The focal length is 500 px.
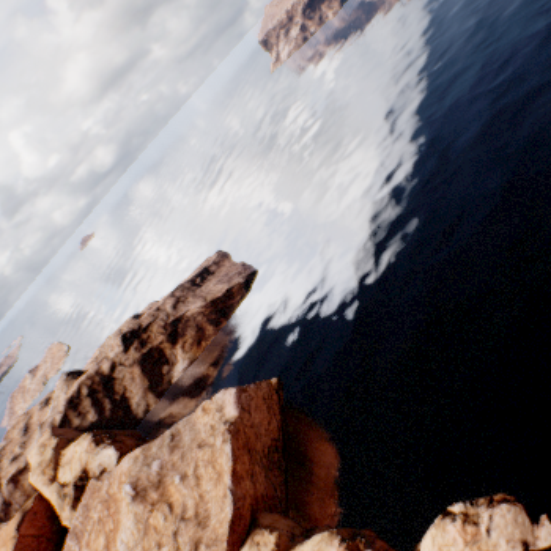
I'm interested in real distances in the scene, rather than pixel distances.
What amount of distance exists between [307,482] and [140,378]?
42866mm

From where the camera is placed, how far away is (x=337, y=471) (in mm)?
40768

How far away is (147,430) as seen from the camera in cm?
7588

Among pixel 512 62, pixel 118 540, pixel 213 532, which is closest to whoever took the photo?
pixel 213 532

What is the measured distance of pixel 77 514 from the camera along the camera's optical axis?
55.7m

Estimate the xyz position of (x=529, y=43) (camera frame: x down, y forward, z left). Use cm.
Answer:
(-2931, 5973, -3218)

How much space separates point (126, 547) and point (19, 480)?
37689mm

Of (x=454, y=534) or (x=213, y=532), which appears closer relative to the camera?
(x=454, y=534)

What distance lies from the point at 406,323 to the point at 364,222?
21877 mm

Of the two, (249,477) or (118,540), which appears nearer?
(249,477)

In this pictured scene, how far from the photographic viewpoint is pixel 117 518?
51628 mm

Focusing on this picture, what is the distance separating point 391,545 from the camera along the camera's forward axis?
107ft

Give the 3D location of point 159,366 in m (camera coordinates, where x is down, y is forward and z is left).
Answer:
(13.64, 79.27, 16.69)

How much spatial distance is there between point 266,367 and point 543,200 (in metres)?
35.5

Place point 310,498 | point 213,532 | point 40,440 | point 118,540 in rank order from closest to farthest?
1. point 213,532
2. point 310,498
3. point 118,540
4. point 40,440

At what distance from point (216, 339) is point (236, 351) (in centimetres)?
872

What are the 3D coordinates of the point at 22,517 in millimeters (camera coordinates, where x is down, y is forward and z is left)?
(28898, 64976, 29437)

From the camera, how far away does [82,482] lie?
64.5 m

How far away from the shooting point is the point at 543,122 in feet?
157

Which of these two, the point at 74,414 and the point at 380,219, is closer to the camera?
the point at 380,219

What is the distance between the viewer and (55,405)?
83541 millimetres

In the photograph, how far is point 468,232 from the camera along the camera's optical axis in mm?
46460

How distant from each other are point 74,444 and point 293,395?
33417 mm
